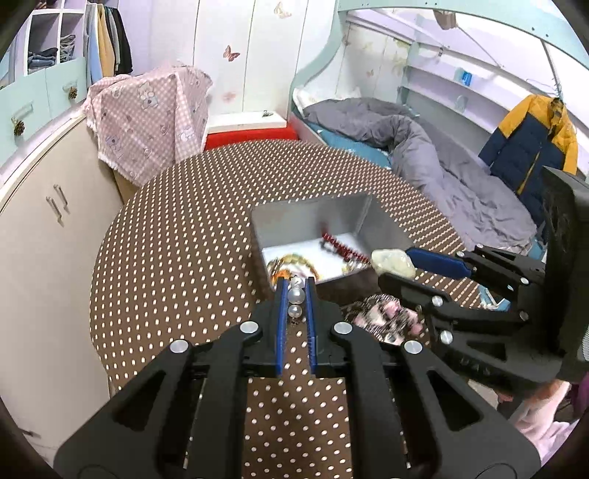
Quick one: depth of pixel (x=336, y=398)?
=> Depth: 153 mm.
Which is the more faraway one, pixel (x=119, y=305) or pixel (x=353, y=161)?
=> pixel (x=353, y=161)
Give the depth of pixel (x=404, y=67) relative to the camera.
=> 1622 mm.
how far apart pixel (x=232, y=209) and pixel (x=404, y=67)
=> Close to 2335 mm.
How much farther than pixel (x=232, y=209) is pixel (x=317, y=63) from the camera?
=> My estimate is 1136 mm.
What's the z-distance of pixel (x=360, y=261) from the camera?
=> Around 259 mm.
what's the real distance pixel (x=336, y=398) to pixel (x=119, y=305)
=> Approximately 235 mm.
